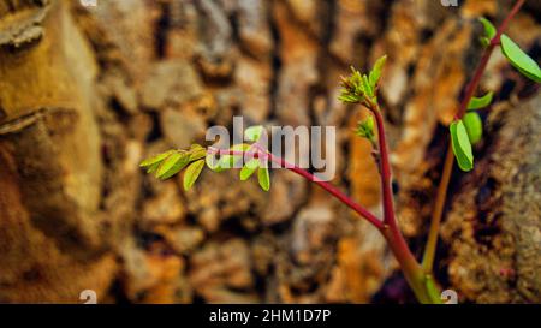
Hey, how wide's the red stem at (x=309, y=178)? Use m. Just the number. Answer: 0.002
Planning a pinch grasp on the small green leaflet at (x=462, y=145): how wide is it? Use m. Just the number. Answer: 0.005
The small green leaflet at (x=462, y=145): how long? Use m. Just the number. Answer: 0.013
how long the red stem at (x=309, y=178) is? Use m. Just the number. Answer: 0.055
